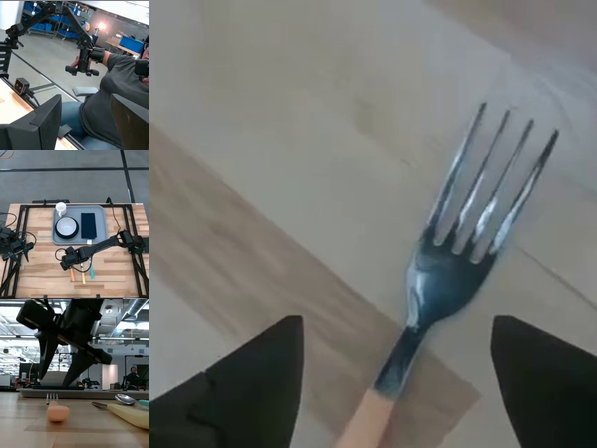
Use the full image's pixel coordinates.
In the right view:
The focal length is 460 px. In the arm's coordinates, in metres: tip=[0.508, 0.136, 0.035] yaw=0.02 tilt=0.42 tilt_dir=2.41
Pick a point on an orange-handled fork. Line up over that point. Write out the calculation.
Orange-handled fork: pixel (466, 208)
Spot straight below the gripper: (425, 305)
Error right in the image ~ 0.012 m
Error up in the image ~ 0.031 m
Image right, in the arm's axes = (cos(yaw), sin(yaw)) = (cos(0.02), sin(0.02)) = (1.000, 0.020)
Image up, in the arm's axes = (-sin(yaw), cos(yaw)) = (-0.020, 1.000)
Move = error right * image right + error up * image up = 0.012 * (1.000, 0.020) + 0.031 * (-0.020, 1.000) = (0.011, 0.031) m
Goal = tip + move = (0.508, 0.136) + (0.011, 0.031) = (0.519, 0.167) m
Distance to move = sqrt(0.011**2 + 0.031**2) = 0.033 m
Already lined up (within 0.02 m)? 0.033 >= 0.02, so no
